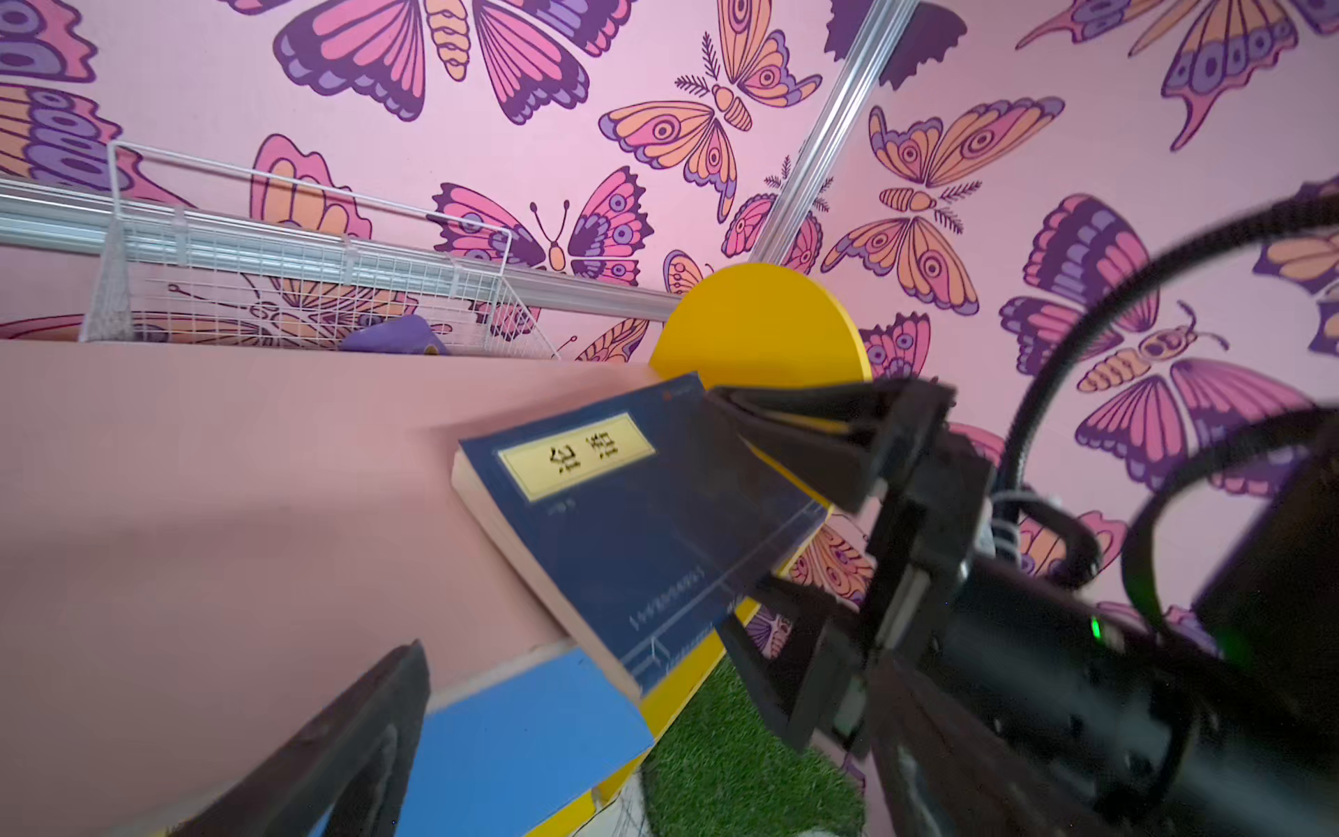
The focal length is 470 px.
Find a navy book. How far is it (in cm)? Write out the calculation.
Location: (625, 501)
Edge pixels: (551, 417), (731, 609)
Span in pixels = √((731 − 551)² + (609 − 417)²) = 263 px
Real span ≈ 12.9 cm
Distance from the camera = focal length × real span / span in pixels = 470 × 12.9 / 263 = 23.1 cm
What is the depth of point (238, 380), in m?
0.23
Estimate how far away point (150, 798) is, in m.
0.12
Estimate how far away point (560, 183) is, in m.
0.49
